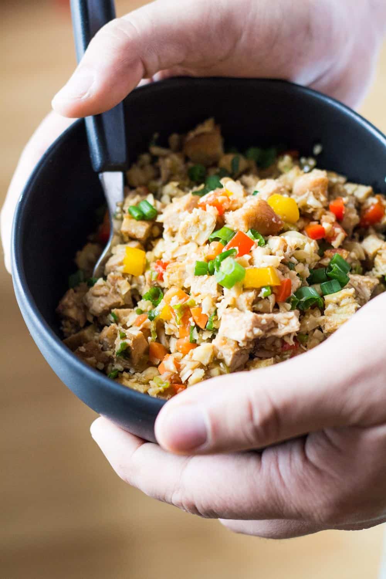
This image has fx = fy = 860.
How far into the scene is the diced yellow bell pepper near (x=260, y=277), counting from the camera?
[a] 20 centimeters [b] 35 centimeters
Answer: b
